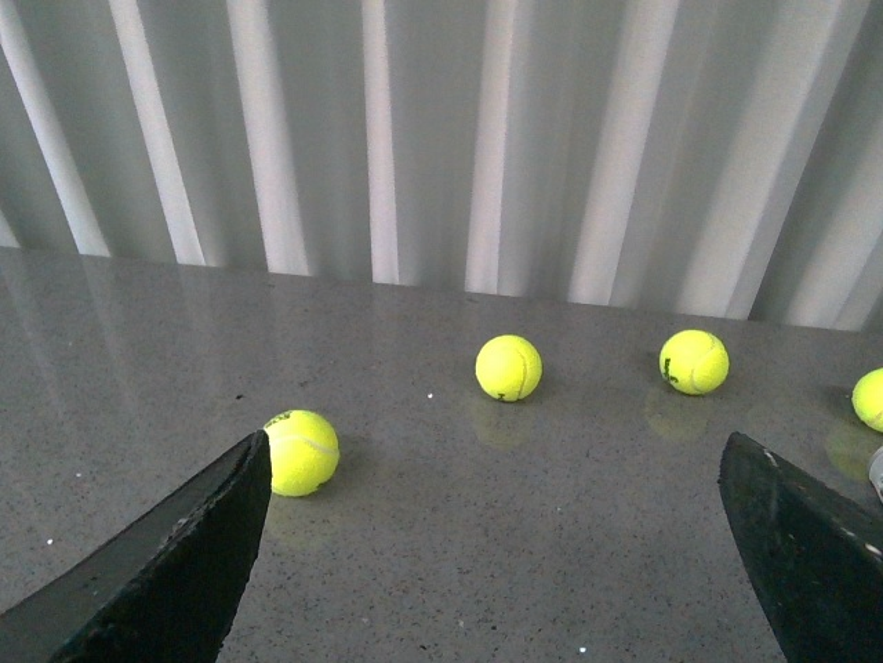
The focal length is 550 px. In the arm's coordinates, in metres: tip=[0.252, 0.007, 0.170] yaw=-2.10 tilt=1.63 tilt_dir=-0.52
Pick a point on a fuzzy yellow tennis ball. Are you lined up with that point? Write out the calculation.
Fuzzy yellow tennis ball: pixel (507, 362)
Spot straight below the gripper: below the image
Gap right in the image ≈ 0.060 m
Gap up in the image ≈ 0.388 m
Image right, in the arm's axes = (cos(yaw), sin(yaw)) = (cos(-2.10), sin(-2.10)) = (-0.505, -0.863)
Image up, in the arm's axes = (-sin(yaw), cos(yaw)) = (0.863, -0.505)
Move = gap right × image right + gap up × image up = 0.060 × (-0.505, -0.863) + 0.388 × (0.863, -0.505) = (0.305, -0.248) m
New position = tip + move = (0.252, 0.007) + (0.305, -0.248) = (0.557, -0.241) m
Length of the move = √(0.305² + (-0.248)²) = 0.393 m
Lined up (within 0.02 m)? 0.393 ≥ 0.02, so no
